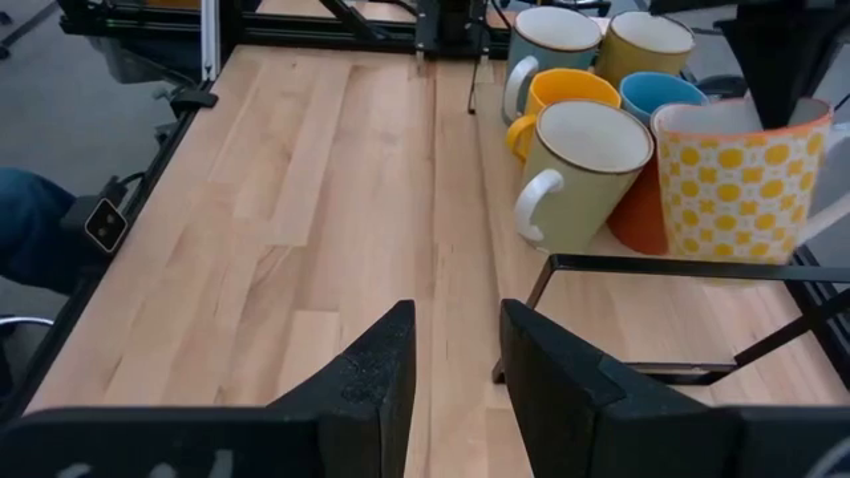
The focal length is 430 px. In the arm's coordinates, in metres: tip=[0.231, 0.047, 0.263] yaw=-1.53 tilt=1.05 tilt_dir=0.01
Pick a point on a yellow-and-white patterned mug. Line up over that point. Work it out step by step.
Yellow-and-white patterned mug: pixel (737, 179)
Going straight down, the gripper lands: below the picture
Offset right in the picture ~ 0.189 m
Offset up in the picture ~ 0.143 m
Picture right, in the arm's axes = (cos(yaw), sin(yaw)) = (cos(-1.53), sin(-1.53)) = (0.041, -0.999)
Picture up, in the arm's axes = (-sin(yaw), cos(yaw)) = (0.999, 0.041)
Move = offset right * picture right + offset up * picture up = 0.189 * (0.041, -0.999) + 0.143 * (0.999, 0.041) = (0.151, -0.183) m
New position = tip + move = (0.231, 0.047) + (0.151, -0.183) = (0.382, -0.136) m
Length of the move = sqrt(0.151**2 + (-0.183)**2) = 0.237 m
Lined up already (within 0.02 m)? 0.237 >= 0.02, so no
